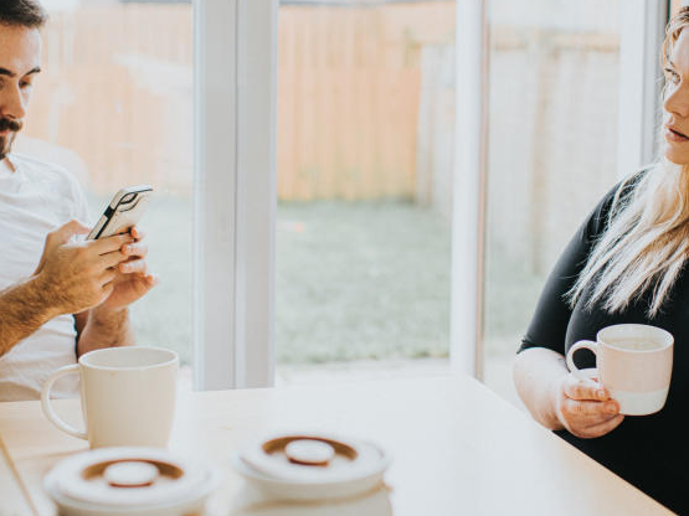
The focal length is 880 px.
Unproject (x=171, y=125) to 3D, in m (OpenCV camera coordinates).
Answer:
(-0.37, -0.29, 1.94)

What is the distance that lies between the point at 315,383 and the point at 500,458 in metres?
0.44

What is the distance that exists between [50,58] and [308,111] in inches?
60.7

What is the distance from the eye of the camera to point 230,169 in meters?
1.94

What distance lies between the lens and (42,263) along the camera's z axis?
54.7 inches

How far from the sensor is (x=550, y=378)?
52.7 inches

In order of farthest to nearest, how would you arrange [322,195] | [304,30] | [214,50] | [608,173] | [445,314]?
[445,314]
[322,195]
[304,30]
[608,173]
[214,50]

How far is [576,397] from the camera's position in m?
1.14

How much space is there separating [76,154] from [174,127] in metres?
0.21

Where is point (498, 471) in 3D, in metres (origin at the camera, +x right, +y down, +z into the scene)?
(0.18, 0.25, 1.00)

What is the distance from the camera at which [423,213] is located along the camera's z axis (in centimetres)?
407

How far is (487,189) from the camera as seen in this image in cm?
217

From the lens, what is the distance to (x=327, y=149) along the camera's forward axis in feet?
11.2

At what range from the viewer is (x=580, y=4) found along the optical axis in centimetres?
219

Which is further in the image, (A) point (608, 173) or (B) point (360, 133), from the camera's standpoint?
(B) point (360, 133)

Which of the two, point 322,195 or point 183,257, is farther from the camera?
point 322,195

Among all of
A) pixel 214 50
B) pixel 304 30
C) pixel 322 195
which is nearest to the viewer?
pixel 214 50

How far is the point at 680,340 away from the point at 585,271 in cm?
24

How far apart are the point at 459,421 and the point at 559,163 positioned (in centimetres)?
122

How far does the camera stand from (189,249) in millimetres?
1989

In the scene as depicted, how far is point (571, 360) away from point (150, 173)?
106 centimetres

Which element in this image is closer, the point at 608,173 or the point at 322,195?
the point at 608,173

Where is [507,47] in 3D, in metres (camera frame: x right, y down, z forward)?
(0.41, -0.53, 2.15)
